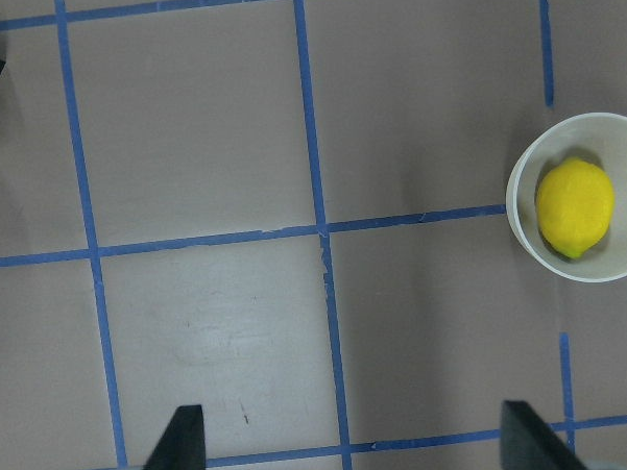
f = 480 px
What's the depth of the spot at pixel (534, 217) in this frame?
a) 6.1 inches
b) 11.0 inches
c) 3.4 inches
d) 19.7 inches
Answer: d
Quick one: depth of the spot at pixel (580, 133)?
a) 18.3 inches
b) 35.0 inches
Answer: a
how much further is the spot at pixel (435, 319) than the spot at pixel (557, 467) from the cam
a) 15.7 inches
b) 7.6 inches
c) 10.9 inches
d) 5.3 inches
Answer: a
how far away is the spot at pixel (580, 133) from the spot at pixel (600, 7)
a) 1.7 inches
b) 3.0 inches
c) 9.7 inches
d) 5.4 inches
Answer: d
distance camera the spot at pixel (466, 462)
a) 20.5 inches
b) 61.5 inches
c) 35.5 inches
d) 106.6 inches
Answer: a
